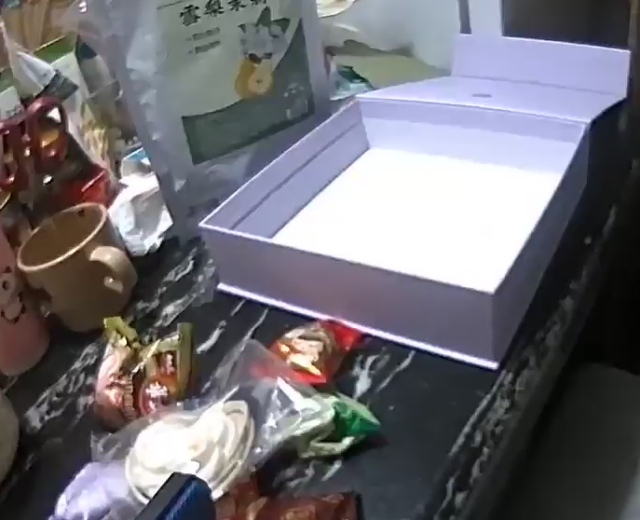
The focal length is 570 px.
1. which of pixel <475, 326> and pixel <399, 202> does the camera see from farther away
pixel <399, 202>
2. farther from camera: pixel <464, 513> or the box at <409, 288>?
the box at <409, 288>
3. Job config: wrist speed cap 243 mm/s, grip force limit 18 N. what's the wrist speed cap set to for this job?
243 mm/s
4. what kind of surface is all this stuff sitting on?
It's a dark, black surface with white marble-like veining.
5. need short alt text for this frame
Open lavender box on a cluttered tabletop
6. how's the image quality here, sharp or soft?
It's a bit soft and grainy, with the inside of the box looking very bright.
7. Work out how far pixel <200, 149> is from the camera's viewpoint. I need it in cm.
approximately 46.6 centimeters
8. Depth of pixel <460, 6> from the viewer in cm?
approximately 64.6 centimeters
